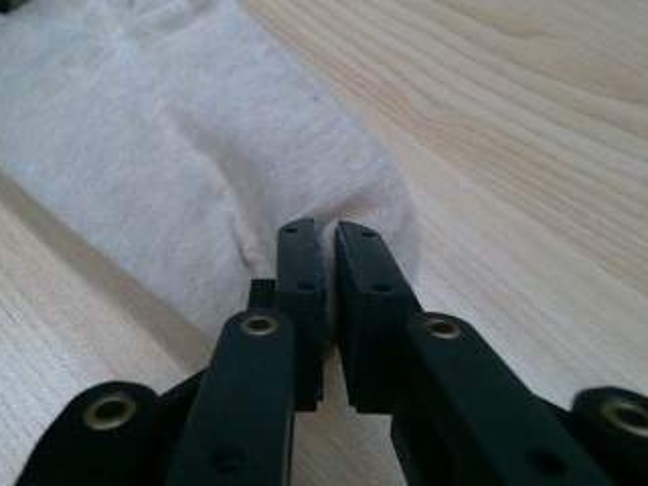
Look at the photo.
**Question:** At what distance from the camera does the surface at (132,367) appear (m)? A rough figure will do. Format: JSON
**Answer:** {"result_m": 0.10}

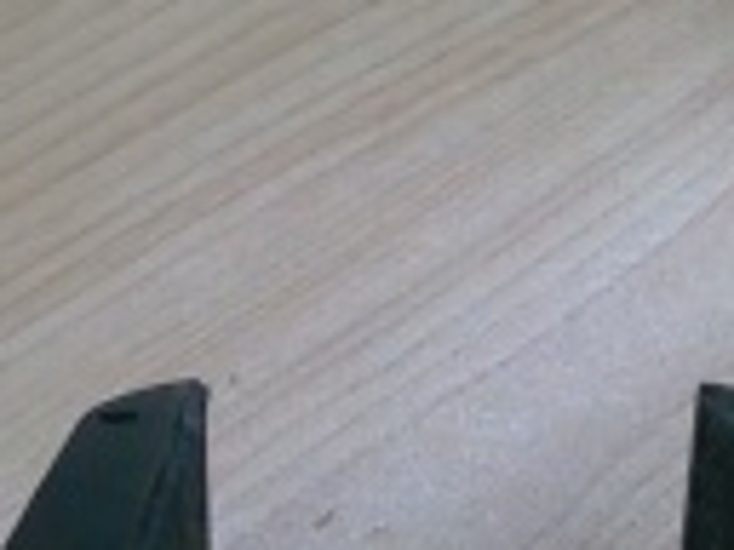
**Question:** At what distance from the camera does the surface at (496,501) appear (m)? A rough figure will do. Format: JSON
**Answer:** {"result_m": 0.15}

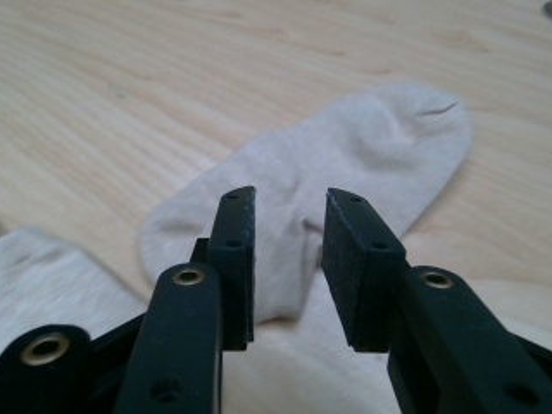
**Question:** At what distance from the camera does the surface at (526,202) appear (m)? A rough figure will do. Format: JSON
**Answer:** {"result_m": 0.19}

